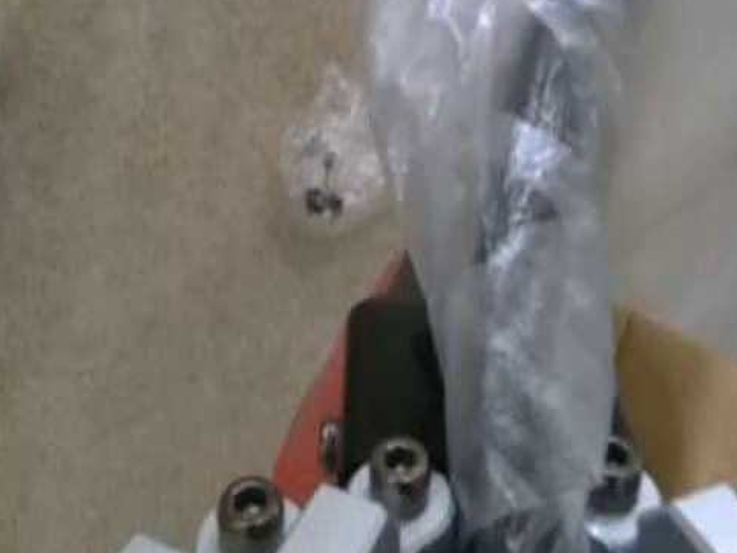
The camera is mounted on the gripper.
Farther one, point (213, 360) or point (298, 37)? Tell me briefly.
Between point (213, 360) and point (298, 37), the object deeper in the scene is point (298, 37).
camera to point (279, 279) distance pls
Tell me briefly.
Along the camera's viewing axis, point (279, 279) is 20.4 inches out.
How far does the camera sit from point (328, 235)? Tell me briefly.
Along the camera's viewing axis, point (328, 235) is 20.9 inches out.
